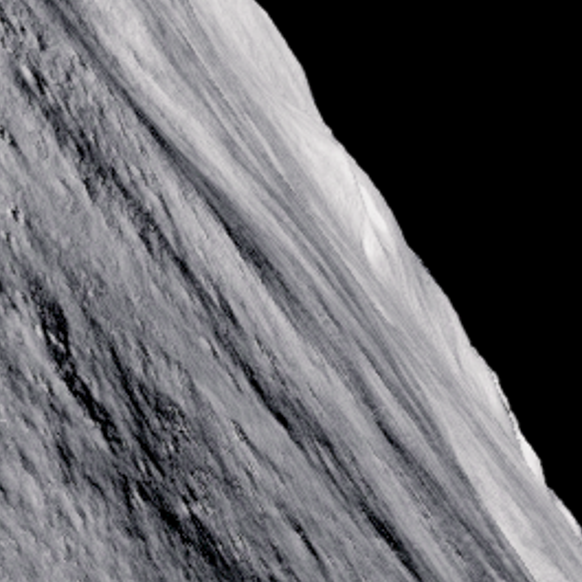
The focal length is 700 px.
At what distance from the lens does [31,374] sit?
14.5 metres

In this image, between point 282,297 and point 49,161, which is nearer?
point 49,161

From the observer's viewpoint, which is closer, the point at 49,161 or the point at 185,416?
the point at 185,416

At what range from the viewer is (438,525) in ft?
159

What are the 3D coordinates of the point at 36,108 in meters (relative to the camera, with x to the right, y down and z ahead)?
(-10.10, -7.19, 26.48)

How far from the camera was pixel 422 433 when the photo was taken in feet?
267

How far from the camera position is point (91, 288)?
20475mm

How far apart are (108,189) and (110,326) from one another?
10.4m

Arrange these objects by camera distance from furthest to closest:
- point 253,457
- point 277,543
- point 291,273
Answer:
point 291,273
point 253,457
point 277,543

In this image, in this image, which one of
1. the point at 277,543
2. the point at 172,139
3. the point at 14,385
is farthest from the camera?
the point at 172,139

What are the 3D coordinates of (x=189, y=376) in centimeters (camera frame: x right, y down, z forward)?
(-350, 285, 2346)

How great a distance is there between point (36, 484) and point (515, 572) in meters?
76.3

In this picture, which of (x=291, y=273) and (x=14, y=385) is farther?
(x=291, y=273)

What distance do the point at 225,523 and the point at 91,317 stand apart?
658 cm

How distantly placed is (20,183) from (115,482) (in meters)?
10.5

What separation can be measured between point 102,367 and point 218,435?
571 centimetres

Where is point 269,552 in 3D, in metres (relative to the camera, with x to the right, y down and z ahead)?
(-0.70, 7.04, 19.31)

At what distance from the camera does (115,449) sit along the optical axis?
15.5 m

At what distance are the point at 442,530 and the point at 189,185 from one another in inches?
1126

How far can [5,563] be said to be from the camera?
10.2 meters

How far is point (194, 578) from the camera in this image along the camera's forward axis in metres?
14.9

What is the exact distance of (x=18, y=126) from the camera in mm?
23513

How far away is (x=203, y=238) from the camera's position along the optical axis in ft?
130
